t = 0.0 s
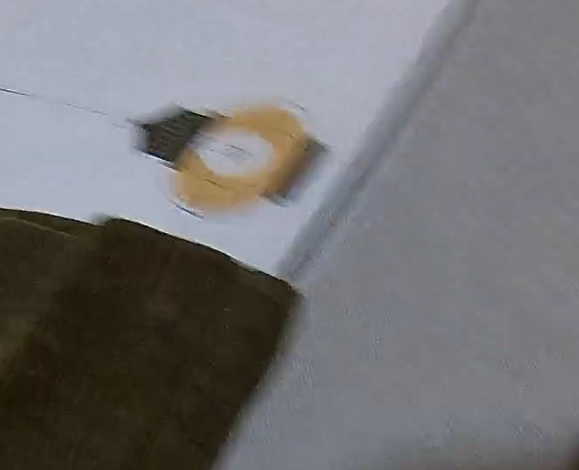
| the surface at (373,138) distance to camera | 237 mm. |
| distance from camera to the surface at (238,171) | 236 mm. |
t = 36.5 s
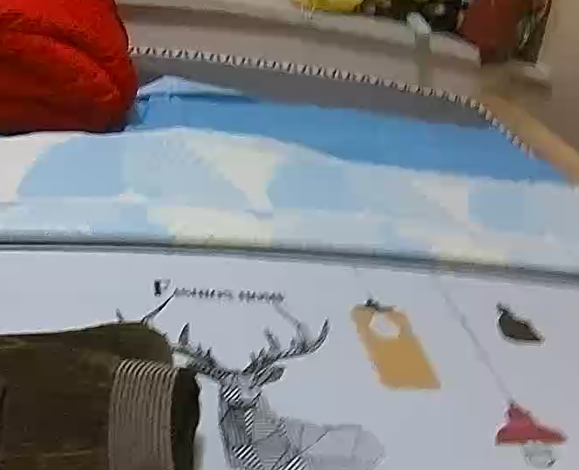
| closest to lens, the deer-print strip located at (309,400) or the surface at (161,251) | The deer-print strip located at (309,400). |
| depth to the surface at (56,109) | 851 mm. |
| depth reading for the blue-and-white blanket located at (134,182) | 776 mm. |
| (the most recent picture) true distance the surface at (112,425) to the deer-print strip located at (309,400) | 196 mm. |
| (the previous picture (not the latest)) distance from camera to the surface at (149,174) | 243 mm. |
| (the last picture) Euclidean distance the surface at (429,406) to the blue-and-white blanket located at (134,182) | 442 mm. |
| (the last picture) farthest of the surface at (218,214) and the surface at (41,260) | The surface at (218,214). |
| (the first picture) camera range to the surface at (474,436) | 159 mm. |
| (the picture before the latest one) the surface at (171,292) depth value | 197 mm. |
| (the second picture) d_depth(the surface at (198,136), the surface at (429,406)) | 355 mm. |
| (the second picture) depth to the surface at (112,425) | 345 mm. |
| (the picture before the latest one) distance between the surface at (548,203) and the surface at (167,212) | 131 mm. |
